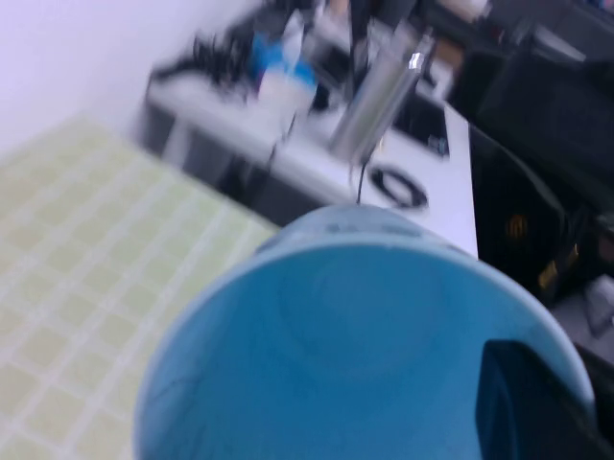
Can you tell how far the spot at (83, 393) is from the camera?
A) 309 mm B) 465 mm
B
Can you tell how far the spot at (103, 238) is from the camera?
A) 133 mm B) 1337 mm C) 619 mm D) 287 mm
C
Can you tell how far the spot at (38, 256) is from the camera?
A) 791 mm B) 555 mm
B
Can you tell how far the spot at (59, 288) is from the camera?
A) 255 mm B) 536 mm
B
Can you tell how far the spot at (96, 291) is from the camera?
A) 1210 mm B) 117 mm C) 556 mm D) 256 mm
C
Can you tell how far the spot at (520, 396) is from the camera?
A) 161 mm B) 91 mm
B
